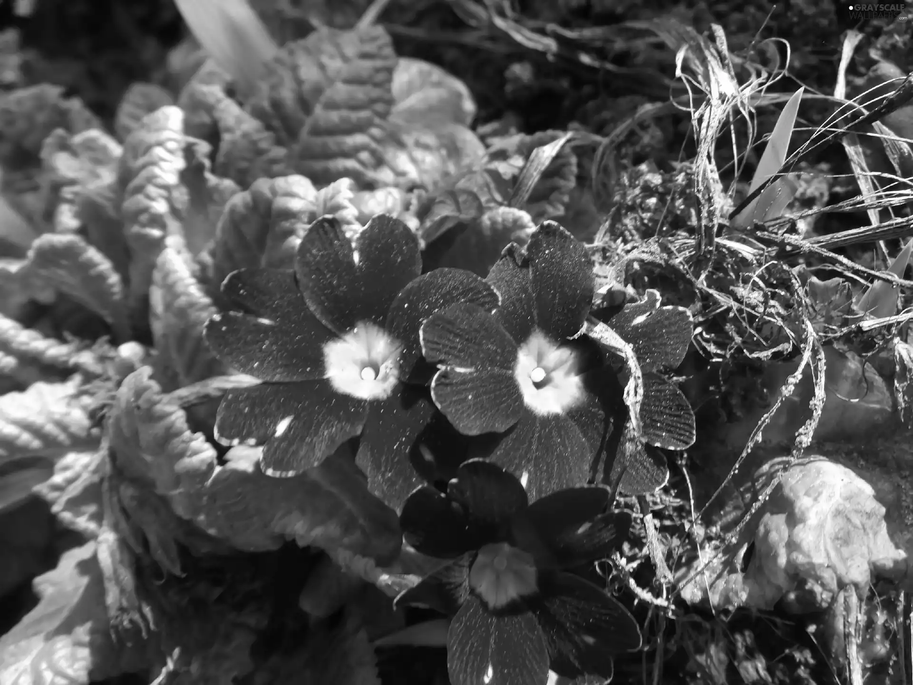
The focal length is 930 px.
**Question:** From this vantage point, how far off is the blade of grass at [772, 169] (millimetres)? Just the number.
**Answer:** 114

**Question:** From this vantage point, how far off is the dry grass blade at [852, 137] (millimetres)? Just the number.
**Answer:** 125

**Question:** From this vantage point, how far off is the dark petal at [290, 422] (millimetres)? Just the number.
**Answer:** 102

**Question:** From this vantage point, how far off is the primrose flower at [337, 350] (millimetres)? Just the number.
**Answer:** 110

**Question:** From this vantage point, how far off is the crinkled leaf at [242, 482] (millimetres)? Just the number.
**Answer:** 112

**Question:** From this vantage point, how far off is the spot at [705, 499] (millimetres)? Just the number.
**Answer:** 118

**Question:** Report the point-to-point distance between the dry grass blade at [852, 137] and the dark petal at [290, 422]. In millimetres, please. Just the number.
**Answer:** 84

**Question:** Camera distance of the spot at [310, 281] (millimetres)? Just the number.
**Answer:** 107

